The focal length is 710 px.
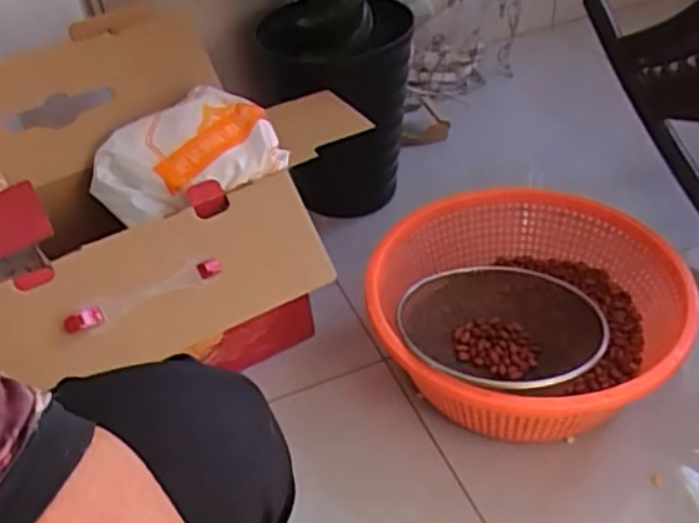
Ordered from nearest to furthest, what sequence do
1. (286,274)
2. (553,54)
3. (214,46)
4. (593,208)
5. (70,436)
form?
(70,436)
(286,274)
(593,208)
(214,46)
(553,54)

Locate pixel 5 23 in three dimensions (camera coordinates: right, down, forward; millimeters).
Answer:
(-467, -324, 958)

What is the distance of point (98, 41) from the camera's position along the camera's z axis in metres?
0.808

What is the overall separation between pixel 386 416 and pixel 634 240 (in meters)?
0.372

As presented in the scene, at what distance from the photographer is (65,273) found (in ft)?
2.327

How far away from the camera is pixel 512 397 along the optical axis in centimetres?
71.3

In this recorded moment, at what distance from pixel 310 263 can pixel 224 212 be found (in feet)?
0.354

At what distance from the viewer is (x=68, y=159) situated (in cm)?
82.1

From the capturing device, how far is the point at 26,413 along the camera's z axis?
0.892ft

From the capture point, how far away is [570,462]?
812mm

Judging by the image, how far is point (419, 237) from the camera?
3.130 ft

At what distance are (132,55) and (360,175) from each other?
392 mm

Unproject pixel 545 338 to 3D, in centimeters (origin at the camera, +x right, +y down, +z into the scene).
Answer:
(24.6, 9.7, 89.4)

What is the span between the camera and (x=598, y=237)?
0.904m

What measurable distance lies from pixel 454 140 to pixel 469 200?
0.473 meters

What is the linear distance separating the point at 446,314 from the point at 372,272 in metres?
0.142

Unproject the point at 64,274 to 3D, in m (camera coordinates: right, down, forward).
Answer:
(-0.288, 0.013, 0.710)

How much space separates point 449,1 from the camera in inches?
50.41

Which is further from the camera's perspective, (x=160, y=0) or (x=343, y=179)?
(x=343, y=179)

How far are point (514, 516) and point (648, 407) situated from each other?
201 mm

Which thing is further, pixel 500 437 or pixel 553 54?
pixel 553 54

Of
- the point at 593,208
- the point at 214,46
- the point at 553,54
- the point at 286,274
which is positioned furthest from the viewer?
the point at 553,54

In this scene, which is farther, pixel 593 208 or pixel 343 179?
pixel 343 179
